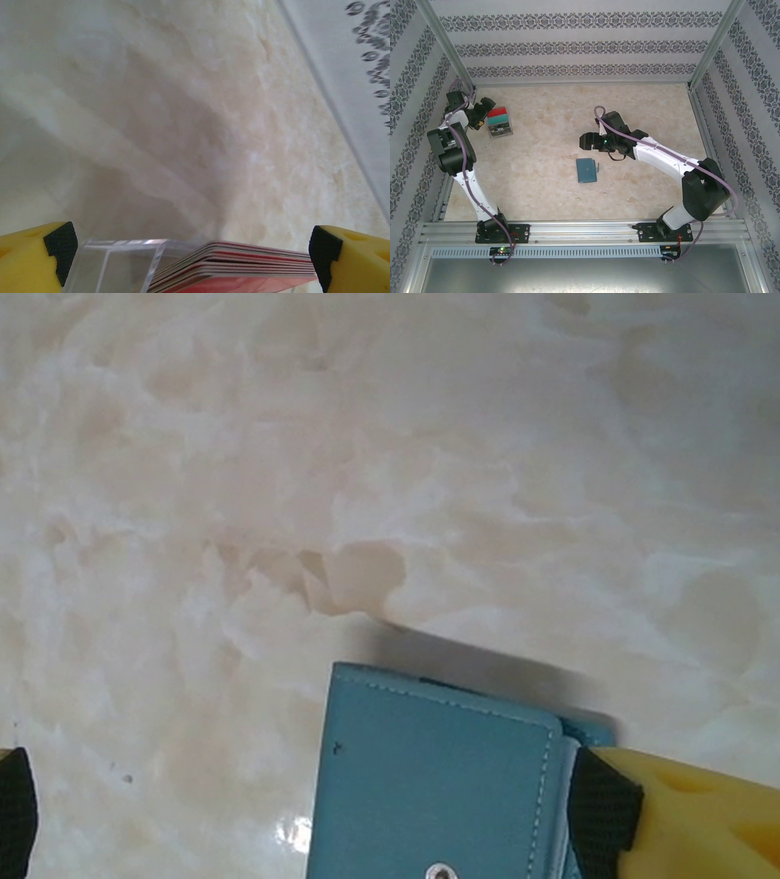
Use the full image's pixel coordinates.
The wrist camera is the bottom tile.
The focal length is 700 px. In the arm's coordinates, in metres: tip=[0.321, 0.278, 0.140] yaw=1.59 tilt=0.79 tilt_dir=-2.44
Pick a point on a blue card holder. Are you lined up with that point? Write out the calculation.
Blue card holder: pixel (443, 815)
Where the gripper would land if lowered vertically: (539, 689)
Gap right in the image ~ -0.024 m
Gap up in the image ~ -0.034 m
Image right, in the arm's axes = (cos(yaw), sin(yaw)) = (cos(1.59), sin(1.59)) = (-0.019, 1.000)
Image up, in the arm's axes = (-sin(yaw), cos(yaw)) = (-1.000, -0.019)
Move = gap right * image right + gap up * image up = -0.024 * (-0.019, 1.000) + (-0.034) * (-1.000, -0.019) = (0.034, -0.023) m
Target = tip + move = (0.321, 0.278) + (0.034, -0.023) = (0.355, 0.255) m
Length of the move = sqrt(0.034**2 + (-0.023)**2) = 0.041 m
Lined up (within 0.02 m)? 0.041 >= 0.02, so no
